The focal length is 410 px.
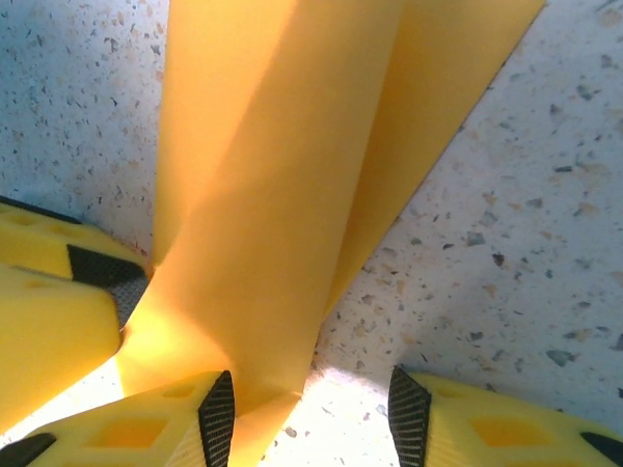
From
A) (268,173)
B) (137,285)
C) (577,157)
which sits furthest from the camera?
(137,285)

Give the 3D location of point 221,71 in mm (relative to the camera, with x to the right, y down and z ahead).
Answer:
(-20, -37, 92)

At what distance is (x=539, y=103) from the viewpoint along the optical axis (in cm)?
6.9

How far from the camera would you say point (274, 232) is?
90mm

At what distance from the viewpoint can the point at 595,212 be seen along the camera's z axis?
0.068m

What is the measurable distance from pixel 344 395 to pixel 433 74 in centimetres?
7.5

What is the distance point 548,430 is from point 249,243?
0.067 m

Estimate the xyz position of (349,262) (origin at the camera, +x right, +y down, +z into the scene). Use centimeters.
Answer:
(0.8, 0.6, 9.1)

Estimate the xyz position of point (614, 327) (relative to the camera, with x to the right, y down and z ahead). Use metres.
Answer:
(0.052, 0.016, 0.070)

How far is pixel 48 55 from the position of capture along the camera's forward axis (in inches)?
5.10

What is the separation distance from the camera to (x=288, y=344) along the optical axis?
3.88 inches

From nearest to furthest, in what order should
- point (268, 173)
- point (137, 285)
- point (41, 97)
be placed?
point (268, 173), point (137, 285), point (41, 97)

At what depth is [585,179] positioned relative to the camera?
0.068 metres

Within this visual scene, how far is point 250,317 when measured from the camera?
9.8 cm

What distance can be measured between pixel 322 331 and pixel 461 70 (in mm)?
64

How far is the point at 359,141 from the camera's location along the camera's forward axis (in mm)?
80

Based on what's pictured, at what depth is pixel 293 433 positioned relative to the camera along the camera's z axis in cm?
11.1

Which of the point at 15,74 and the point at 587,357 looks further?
the point at 15,74

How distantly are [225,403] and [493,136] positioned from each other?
7.6 cm

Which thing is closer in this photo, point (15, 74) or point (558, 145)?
point (558, 145)

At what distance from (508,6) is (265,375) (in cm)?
9.3

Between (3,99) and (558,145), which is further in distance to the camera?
(3,99)

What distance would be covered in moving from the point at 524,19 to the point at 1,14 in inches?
6.34
